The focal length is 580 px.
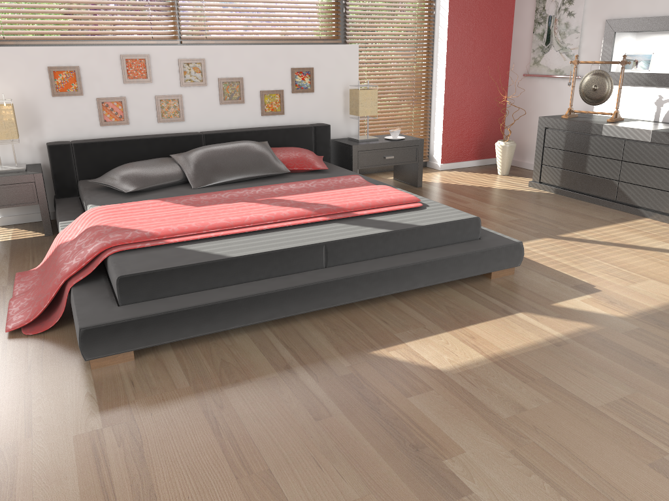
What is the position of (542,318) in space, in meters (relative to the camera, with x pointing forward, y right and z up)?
(2.61, 0.94, -0.30)

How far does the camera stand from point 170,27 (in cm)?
450

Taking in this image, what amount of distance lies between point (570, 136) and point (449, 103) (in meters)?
1.38

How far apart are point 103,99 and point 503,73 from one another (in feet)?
12.6

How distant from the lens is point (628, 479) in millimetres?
1632

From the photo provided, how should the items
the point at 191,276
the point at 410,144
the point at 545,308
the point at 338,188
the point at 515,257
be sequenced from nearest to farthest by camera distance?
the point at 191,276, the point at 545,308, the point at 515,257, the point at 338,188, the point at 410,144

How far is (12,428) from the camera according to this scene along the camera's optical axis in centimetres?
188

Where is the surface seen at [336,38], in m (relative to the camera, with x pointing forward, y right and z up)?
(5.13, 0.02, 1.88)

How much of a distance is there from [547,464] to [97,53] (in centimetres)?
387

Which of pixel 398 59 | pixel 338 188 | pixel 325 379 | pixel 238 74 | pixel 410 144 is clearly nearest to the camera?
pixel 325 379

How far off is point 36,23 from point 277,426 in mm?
3655

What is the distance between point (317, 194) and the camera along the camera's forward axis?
3.38 meters

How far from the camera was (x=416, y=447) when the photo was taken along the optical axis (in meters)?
1.77

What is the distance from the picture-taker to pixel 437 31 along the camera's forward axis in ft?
18.2

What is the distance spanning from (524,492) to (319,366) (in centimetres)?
90

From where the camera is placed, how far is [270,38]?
4.86m

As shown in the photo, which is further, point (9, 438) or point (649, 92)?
point (649, 92)

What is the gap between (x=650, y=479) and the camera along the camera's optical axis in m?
1.63

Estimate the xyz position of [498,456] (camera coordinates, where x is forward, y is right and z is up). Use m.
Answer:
(1.73, 0.49, -0.62)

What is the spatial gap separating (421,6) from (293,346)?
4.16 m

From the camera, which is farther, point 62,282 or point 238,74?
point 238,74

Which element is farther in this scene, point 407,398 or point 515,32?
point 515,32

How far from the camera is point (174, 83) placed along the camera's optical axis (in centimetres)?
437
